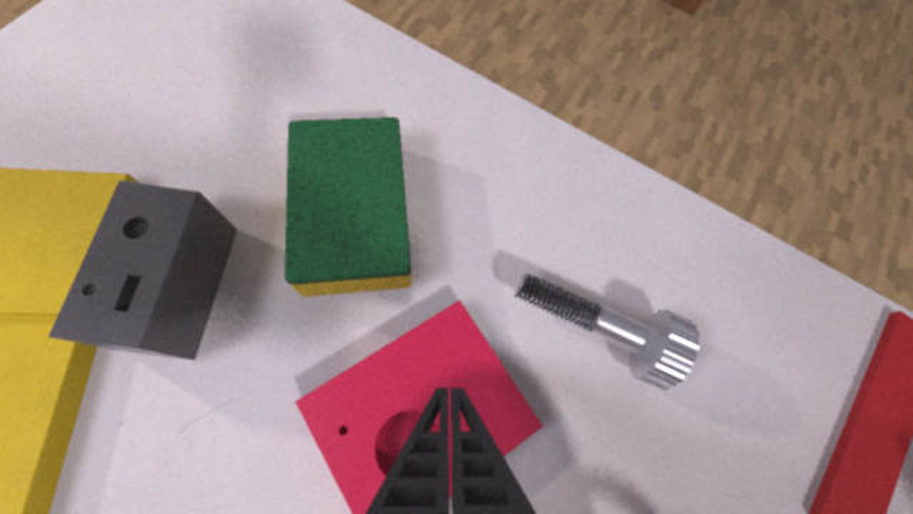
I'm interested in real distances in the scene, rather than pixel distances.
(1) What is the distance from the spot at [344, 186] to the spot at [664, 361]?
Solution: 17.9 centimetres
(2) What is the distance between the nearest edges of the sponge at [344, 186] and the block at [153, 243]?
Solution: 3.5 centimetres
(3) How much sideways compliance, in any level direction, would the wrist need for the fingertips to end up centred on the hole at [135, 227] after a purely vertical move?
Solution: 15.6 centimetres
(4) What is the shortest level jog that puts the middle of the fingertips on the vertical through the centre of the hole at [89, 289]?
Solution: 15.6 centimetres
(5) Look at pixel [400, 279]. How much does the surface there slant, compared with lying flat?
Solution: 88°
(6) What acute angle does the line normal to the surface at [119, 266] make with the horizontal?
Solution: 90°
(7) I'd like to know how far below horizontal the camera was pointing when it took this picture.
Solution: 70°
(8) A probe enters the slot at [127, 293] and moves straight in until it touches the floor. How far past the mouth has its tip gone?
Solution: 0.6 centimetres
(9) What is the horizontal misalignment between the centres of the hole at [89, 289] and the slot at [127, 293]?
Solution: 1.5 centimetres
